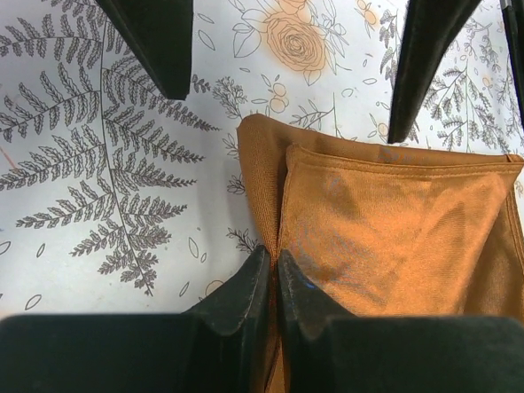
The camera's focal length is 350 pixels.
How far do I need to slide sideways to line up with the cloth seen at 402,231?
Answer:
right: 7.5 centimeters
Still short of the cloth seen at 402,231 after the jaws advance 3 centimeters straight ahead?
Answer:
yes
